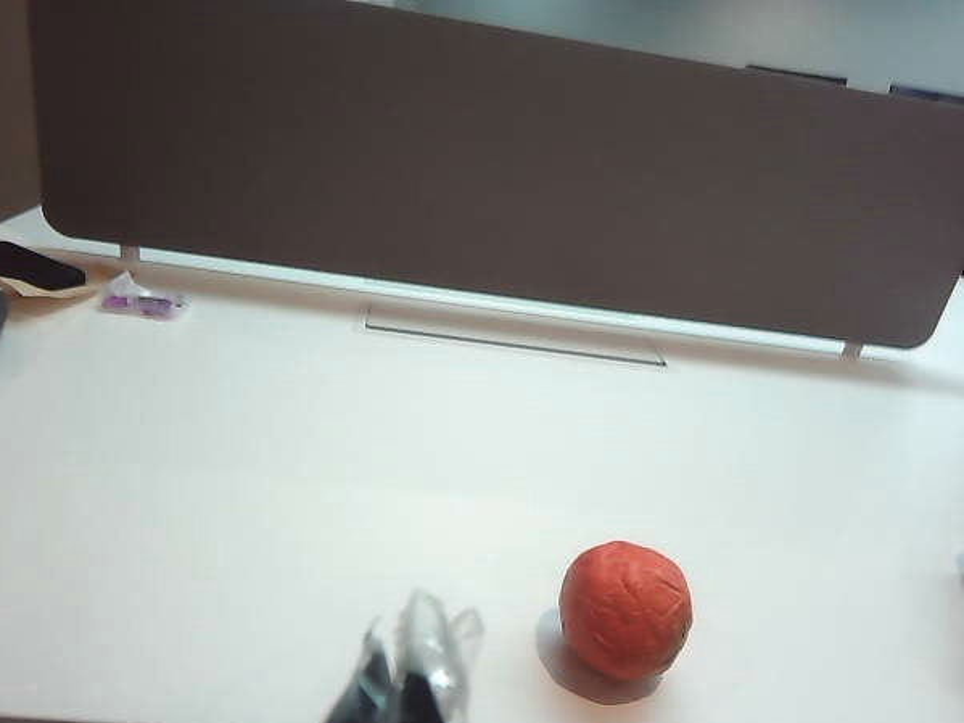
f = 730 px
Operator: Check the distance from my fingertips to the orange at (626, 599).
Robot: About 12.5 in.
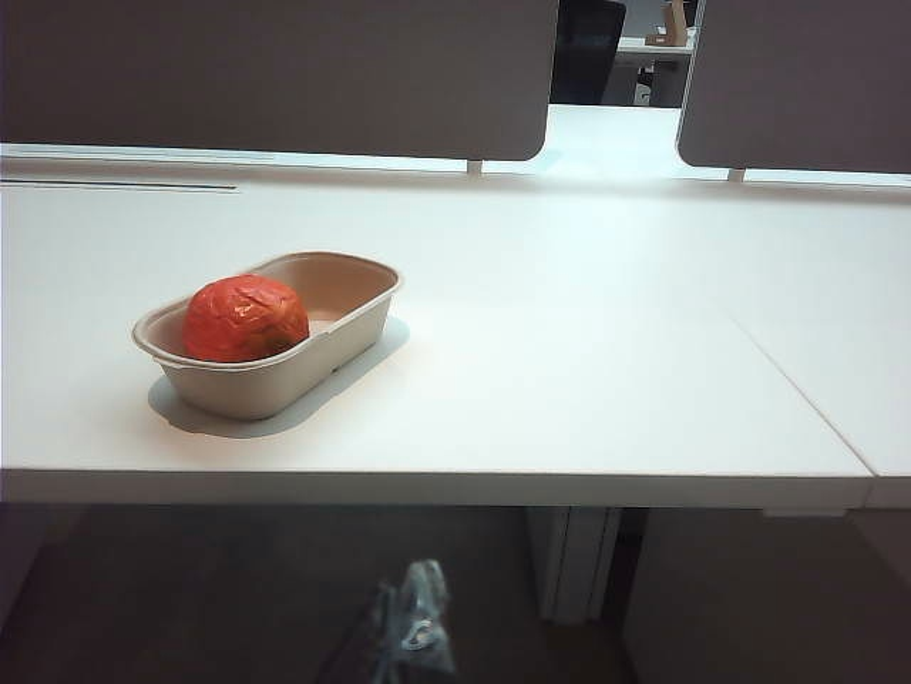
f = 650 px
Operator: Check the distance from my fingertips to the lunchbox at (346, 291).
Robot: About 17.0 in.
